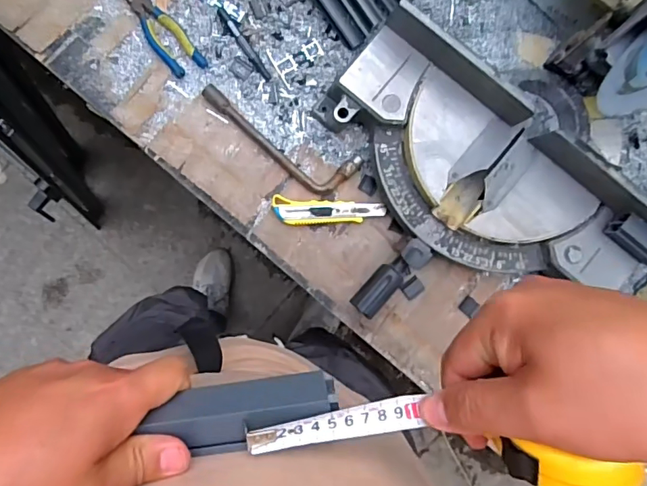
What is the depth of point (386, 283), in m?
0.664
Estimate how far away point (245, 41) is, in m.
0.746
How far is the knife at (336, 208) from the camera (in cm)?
72.7
